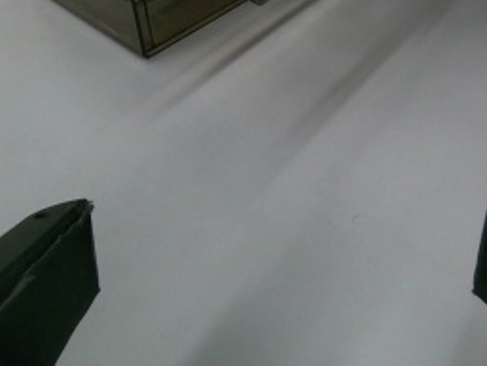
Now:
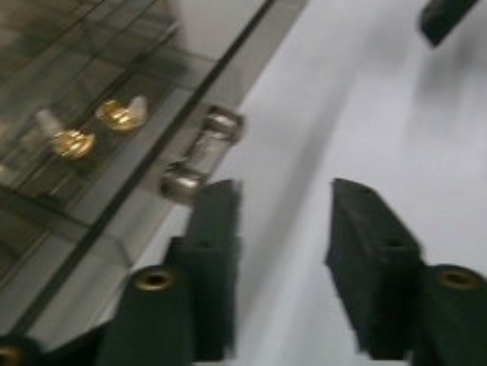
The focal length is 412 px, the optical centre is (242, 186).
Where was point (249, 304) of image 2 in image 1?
[393, 52]
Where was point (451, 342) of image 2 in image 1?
on the gripper
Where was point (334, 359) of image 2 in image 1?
[451, 86]
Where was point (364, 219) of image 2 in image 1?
on the gripper
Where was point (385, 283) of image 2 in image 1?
on the gripper
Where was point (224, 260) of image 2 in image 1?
on the gripper
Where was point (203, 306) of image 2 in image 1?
on the gripper
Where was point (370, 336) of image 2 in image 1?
on the gripper
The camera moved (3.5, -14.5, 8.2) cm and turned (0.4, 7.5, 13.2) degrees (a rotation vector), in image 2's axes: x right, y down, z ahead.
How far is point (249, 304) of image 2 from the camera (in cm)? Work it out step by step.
In image 1: (393, 52)
Lens distortion: small
Corrected for the turn = (393, 52) rotated by (-0.4, -7.5, -13.2) degrees = (302, 36)
Disparity in y = 36 − 304 = -268 px
Pixels from centre = 36 − 186 = -150 px
Depth = (focal length × move down − pixels from centre × move ahead) ÷ disparity = (412 × (-14.5) − (-150) × 8.2) ÷ (-268) = (-5974 − (-1230)) ÷ (-268) = -4744 ÷ (-268) = 17.7 cm
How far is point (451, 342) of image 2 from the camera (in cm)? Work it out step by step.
In image 1: it moves with the camera, so can't triangulate
Estimated depth ≈ 5.7 cm
